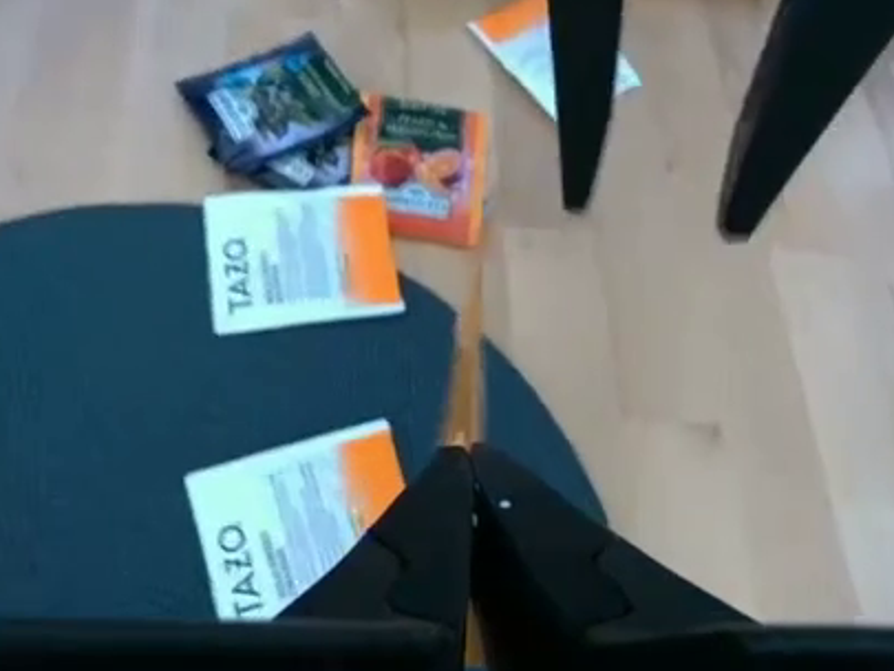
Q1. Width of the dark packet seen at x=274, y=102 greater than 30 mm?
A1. Yep

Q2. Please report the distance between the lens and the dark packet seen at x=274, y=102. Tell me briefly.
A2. The range from the camera to the dark packet seen at x=274, y=102 is 348 mm.

